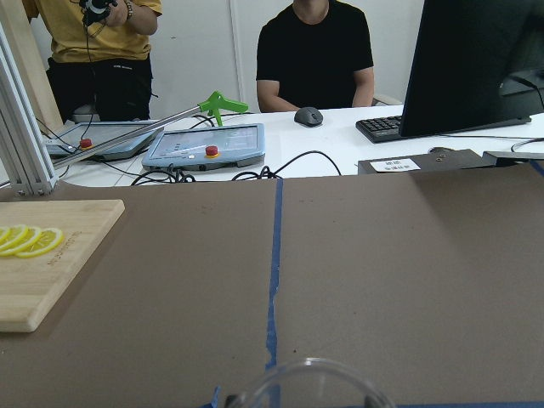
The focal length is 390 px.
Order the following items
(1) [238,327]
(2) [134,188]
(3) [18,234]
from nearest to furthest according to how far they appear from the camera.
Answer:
1. (1) [238,327]
2. (3) [18,234]
3. (2) [134,188]

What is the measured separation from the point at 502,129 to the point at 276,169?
618 mm

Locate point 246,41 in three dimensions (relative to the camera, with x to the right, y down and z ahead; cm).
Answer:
(-16.0, -96.1, 233.8)

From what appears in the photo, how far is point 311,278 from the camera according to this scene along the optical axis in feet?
1.417

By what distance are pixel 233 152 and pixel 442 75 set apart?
1.615 ft

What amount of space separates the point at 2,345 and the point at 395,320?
1.237 feet

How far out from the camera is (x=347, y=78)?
1.615 m

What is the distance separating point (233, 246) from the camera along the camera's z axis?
1.613 feet

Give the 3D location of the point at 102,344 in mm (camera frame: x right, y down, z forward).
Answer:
(-161, 134, 370)

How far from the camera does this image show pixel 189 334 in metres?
0.375

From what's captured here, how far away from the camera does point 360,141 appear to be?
40.42 inches

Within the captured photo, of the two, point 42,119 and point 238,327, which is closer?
point 238,327

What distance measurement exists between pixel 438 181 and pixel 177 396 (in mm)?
475

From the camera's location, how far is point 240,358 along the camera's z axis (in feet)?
1.138

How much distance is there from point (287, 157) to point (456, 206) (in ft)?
1.628

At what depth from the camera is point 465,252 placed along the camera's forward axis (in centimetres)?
45.2

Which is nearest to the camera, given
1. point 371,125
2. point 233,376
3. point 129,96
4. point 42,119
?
point 233,376

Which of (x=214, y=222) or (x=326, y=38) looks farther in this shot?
(x=326, y=38)

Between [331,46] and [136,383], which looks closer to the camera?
[136,383]

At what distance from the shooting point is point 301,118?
3.854 feet

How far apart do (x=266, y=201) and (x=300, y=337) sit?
0.840ft

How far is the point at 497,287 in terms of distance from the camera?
0.401 meters

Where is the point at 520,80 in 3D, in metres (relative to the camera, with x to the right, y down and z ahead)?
(0.427, -0.211, 0.676)
